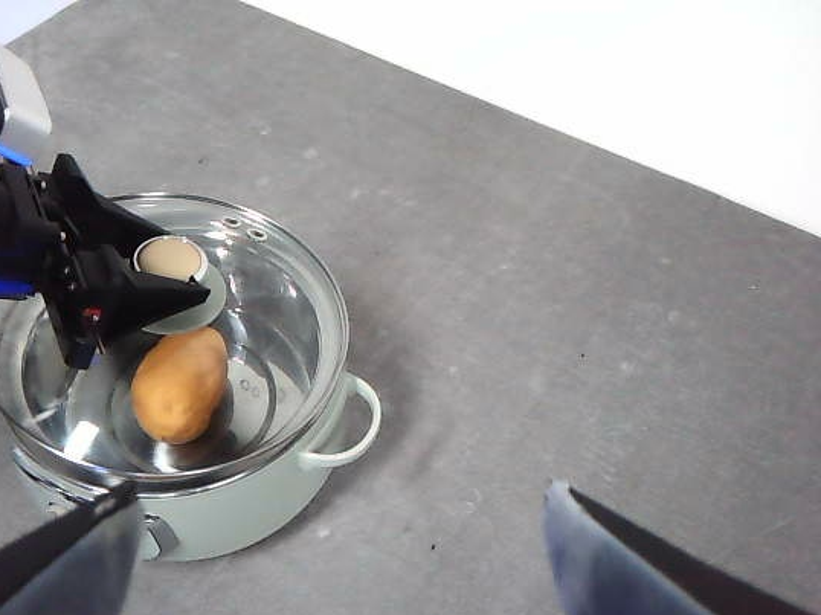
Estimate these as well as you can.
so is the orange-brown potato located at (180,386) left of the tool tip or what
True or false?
True

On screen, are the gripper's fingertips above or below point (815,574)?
Above

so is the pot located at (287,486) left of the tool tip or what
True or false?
True

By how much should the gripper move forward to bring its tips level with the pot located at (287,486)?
0.288m

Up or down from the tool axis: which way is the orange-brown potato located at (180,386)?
Down

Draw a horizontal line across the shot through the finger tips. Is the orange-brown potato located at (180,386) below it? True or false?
False

